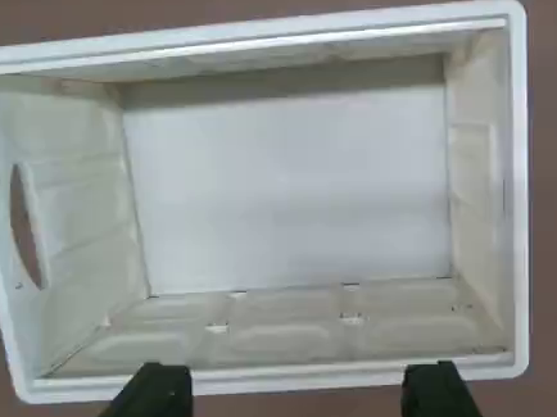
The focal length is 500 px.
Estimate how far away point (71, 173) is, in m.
0.469
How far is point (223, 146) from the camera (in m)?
0.553
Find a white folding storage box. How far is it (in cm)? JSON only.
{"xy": [270, 204], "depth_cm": 56.3}
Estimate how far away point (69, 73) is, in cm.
41.0
